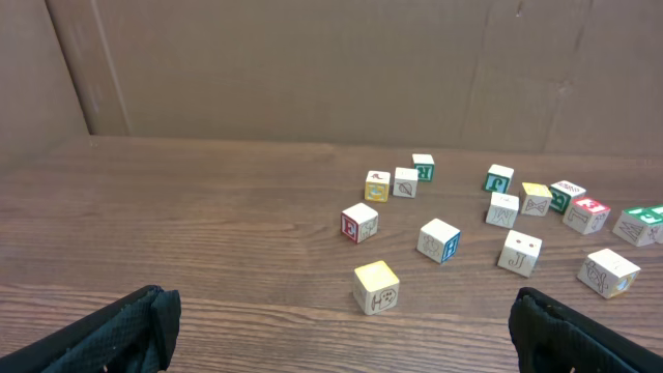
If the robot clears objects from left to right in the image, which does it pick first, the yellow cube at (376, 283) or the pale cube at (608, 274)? the yellow cube
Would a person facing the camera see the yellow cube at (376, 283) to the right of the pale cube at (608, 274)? yes
